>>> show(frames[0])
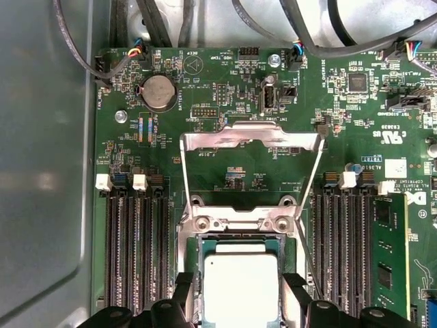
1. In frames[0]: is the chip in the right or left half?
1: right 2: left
1
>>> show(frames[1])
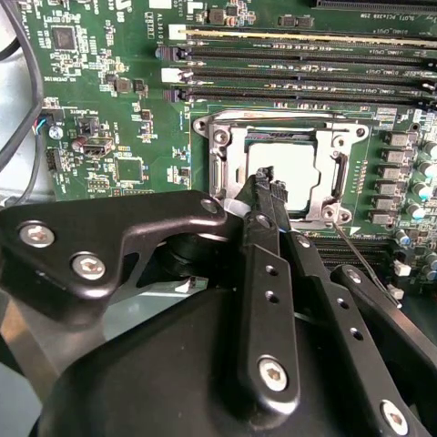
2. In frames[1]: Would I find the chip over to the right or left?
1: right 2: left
2
